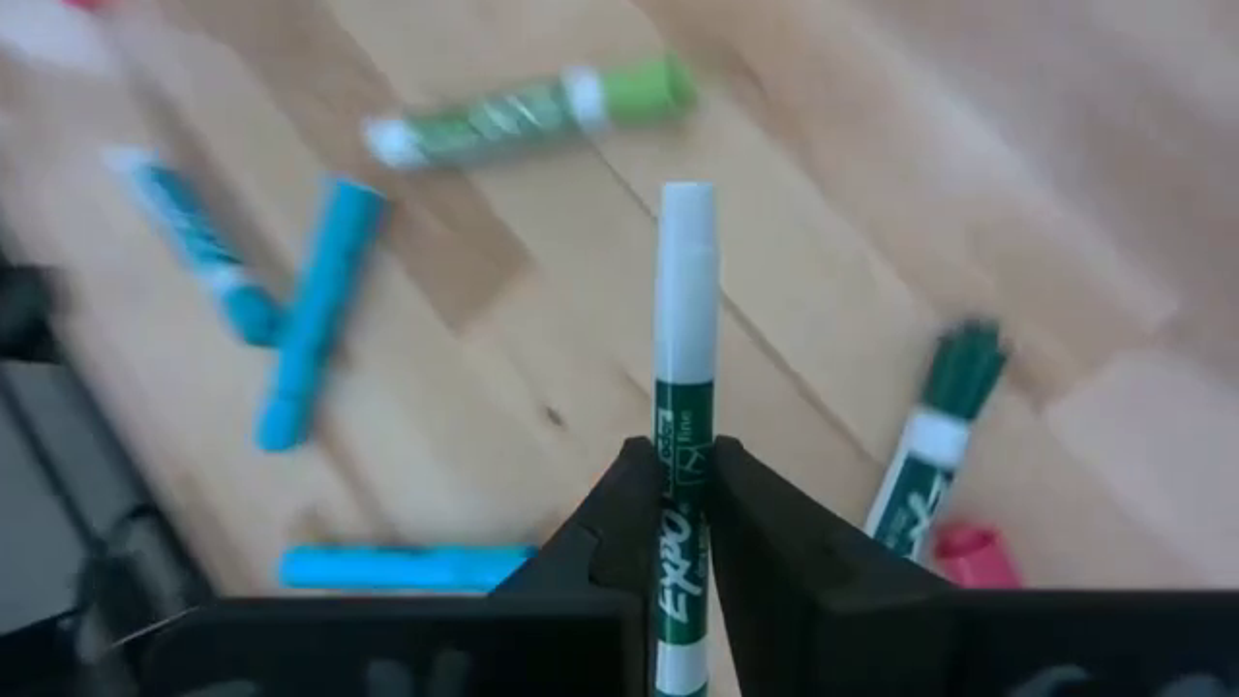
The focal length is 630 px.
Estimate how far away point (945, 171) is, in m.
0.185
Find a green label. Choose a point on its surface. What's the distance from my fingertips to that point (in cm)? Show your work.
Where the fingertips would meet: at (682, 460), depth ≈ 10.9 cm
Green label: at (523, 115), depth ≈ 21.4 cm
Ahead = object depth − fingertip depth = 21.4 − 10.9 = 10.5 cm
Right of the fingertips ≈ -4.4 cm
Down from the fingertips ≈ -10.0 cm
Distance = √(ahead² + right² + down²) = √(10.5² + (-4.4)² + (-10.0)²) = 15.2 cm
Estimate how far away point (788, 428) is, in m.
0.204
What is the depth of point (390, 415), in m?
0.261
